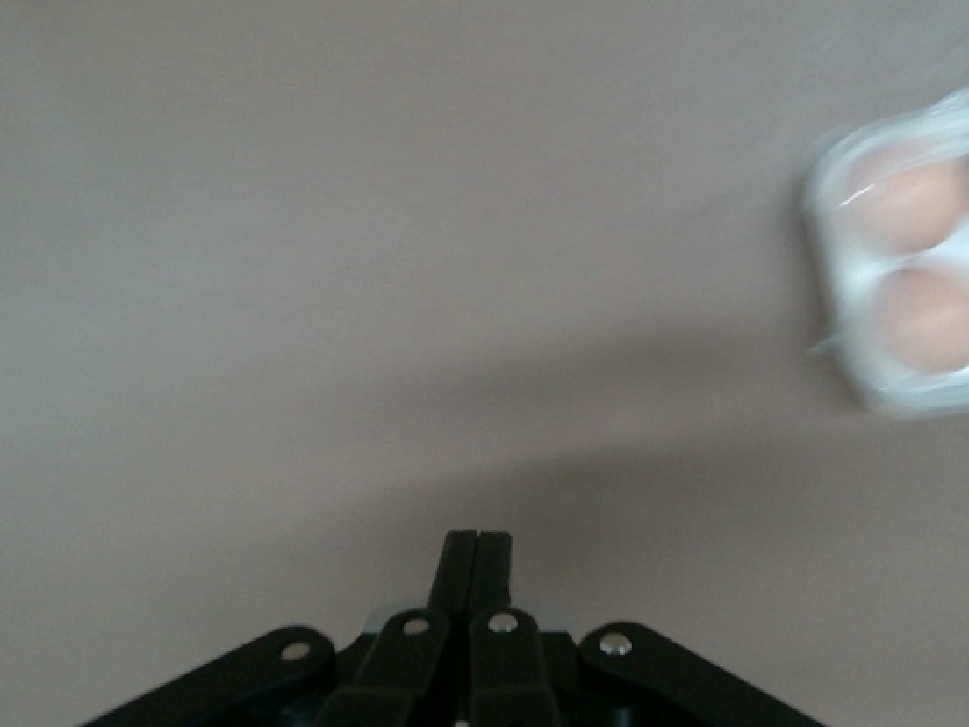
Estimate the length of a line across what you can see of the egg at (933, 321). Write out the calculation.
Physical size: about 3.7 cm
Edges: (933, 266), (933, 373)
Size in the image = 373 - 266 = 107 px
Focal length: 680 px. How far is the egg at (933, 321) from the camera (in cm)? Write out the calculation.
Depth = focal length * physical size / size in the image = 680 * 3.7 / 107 = 23.5 cm
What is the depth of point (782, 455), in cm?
29.5
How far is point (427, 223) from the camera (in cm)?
32.8
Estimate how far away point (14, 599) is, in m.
0.463
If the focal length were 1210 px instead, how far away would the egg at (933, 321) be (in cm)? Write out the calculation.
Depth = focal length * physical size / size in the image = 1210 * 3.7 / 107 = 41.8 cm
